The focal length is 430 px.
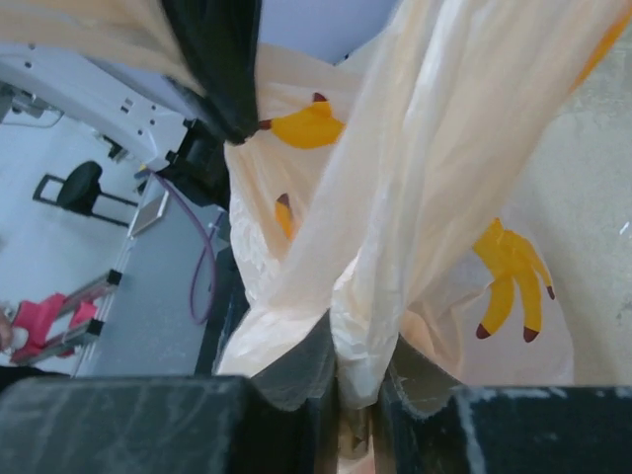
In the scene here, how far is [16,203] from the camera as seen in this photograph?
2.627 m

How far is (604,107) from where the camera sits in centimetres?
30.4

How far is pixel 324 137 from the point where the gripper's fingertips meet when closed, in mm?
77

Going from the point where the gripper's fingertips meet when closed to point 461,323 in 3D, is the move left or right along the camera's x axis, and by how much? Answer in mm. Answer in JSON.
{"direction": "right", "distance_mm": 42}

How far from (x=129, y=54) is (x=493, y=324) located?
6.46 inches

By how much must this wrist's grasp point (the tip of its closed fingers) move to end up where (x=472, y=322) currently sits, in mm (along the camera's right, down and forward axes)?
(47, 5, 15)

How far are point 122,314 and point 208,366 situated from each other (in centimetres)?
37.4

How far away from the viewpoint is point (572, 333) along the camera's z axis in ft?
0.828

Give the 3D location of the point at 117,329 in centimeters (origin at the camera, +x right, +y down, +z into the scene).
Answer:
(-35.9, 16.8, 81.6)

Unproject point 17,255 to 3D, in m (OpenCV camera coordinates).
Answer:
(-1.694, 0.106, 2.615)

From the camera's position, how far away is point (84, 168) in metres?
2.565

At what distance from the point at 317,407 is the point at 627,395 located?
0.046m

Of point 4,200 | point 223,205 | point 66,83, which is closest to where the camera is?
point 66,83

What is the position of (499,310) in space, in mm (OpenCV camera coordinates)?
(75, 30, 168)

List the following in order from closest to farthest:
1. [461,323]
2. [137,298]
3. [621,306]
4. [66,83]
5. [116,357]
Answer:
[461,323] < [621,306] < [66,83] < [116,357] < [137,298]

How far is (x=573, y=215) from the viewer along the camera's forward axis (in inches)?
11.23

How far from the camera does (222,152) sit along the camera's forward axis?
552mm

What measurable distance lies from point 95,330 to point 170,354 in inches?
13.42

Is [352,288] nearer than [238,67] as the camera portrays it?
Yes

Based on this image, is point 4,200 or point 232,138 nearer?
point 232,138

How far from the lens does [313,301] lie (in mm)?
143

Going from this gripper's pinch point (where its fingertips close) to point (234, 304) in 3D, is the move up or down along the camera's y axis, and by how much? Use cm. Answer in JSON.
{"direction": "down", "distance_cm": 5.8}

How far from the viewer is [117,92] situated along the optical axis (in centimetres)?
47.6

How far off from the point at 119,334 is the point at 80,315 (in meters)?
0.224

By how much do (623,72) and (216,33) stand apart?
31.2cm

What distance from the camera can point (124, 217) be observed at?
2.734 meters

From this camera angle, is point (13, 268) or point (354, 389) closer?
point (354, 389)
